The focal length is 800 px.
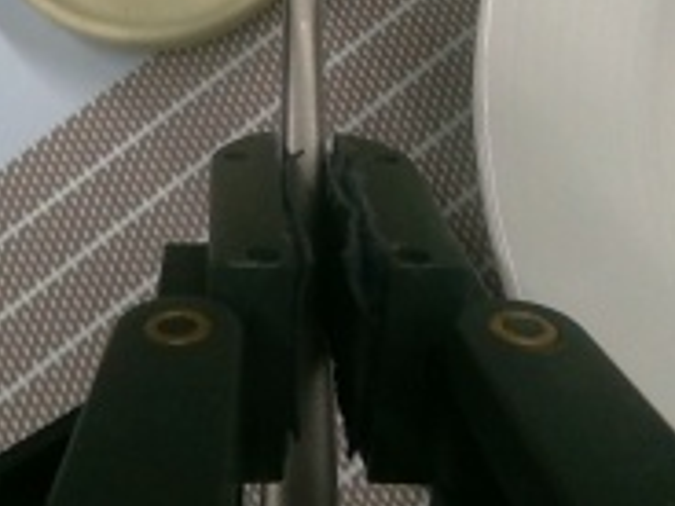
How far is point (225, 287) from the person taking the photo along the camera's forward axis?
0.257ft

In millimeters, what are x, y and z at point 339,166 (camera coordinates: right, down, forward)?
(0, -11, 101)

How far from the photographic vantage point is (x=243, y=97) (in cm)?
16.1

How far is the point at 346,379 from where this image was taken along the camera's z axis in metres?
0.090

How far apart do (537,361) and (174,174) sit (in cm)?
10.2

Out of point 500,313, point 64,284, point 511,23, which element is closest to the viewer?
point 500,313

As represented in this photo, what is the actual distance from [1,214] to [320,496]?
0.316 ft

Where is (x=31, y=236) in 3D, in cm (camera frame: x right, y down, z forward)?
(-6.1, -0.3, 15.4)

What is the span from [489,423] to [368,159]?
0.136ft

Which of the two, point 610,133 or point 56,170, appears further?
point 56,170

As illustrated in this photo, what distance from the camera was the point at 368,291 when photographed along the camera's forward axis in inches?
3.31

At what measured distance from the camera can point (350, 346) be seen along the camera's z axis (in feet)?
0.291

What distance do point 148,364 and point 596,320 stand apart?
3.13 inches

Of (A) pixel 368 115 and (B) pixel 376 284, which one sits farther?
(A) pixel 368 115

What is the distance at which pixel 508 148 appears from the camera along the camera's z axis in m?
0.127

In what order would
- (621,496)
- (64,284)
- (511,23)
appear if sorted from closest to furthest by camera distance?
1. (621,496)
2. (511,23)
3. (64,284)

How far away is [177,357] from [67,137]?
0.103 meters

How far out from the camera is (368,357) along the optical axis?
0.083 meters

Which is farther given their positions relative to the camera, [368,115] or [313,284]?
[368,115]

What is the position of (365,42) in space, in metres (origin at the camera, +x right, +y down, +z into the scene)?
(0.005, -0.044, 0.164)

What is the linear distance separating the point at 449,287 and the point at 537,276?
0.157 ft

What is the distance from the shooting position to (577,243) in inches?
5.03

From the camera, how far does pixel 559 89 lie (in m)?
0.131
